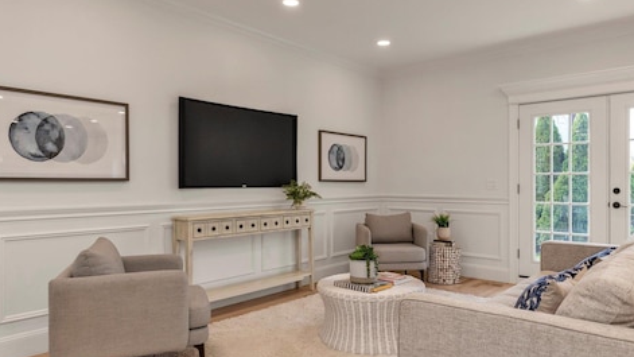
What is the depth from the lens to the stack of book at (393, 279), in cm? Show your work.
Opposite edges: (377, 278), (414, 278)
Real span across the line of sight: about 28.3 cm
Apparent span = 414 - 377 = 37 px
Focal length: about 450 px
Distance from the camera = focal length * real span / apparent span = 450 * 28.3 / 37 = 344.2 cm
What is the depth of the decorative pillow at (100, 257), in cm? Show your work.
Opposite edges: (69, 269), (124, 269)
Real span across the line of sight: about 30.8 cm
Apparent span = 124 - 69 = 55 px
Distance from the camera = focal length * real span / apparent span = 450 * 30.8 / 55 = 252.0 cm
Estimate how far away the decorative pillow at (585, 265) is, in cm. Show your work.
Opposite edges: (560, 280), (617, 246)
Real span across the line of sight: about 33.6 cm
Apparent span = sqrt((617 - 560)^2 + (280 - 246)^2) = 66 px
Distance from the camera = focal length * real span / apparent span = 450 * 33.6 / 66 = 229.1 cm
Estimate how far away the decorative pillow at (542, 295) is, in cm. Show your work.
Opposite edges: (514, 307), (571, 276)
Real span across the line of sight: about 26.6 cm
Apparent span = sqrt((571 - 514)^2 + (307 - 276)^2) = 65 px
Distance from the camera = focal length * real span / apparent span = 450 * 26.6 / 65 = 184.2 cm
